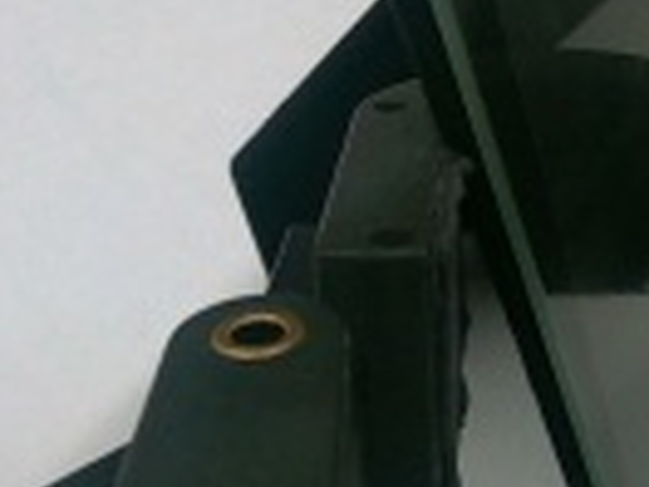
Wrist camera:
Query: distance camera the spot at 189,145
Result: 22.7 cm
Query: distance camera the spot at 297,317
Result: 7.6 cm
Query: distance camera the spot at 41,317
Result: 20.5 cm
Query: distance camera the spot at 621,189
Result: 9.5 cm
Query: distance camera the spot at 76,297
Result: 20.6 cm
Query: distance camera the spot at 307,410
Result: 6.8 cm
